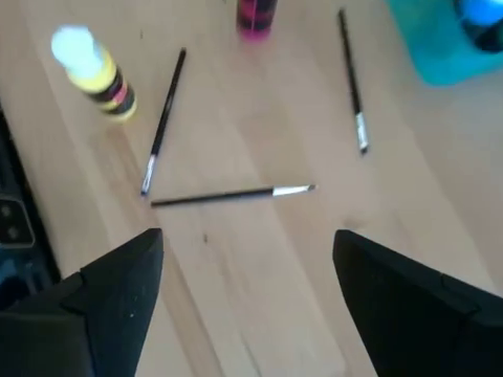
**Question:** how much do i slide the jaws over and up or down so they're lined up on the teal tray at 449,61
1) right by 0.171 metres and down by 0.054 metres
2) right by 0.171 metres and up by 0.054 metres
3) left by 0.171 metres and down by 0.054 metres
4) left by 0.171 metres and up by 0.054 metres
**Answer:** 2

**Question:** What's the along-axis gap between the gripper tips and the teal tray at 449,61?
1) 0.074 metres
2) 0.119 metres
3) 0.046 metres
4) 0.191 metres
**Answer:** 4

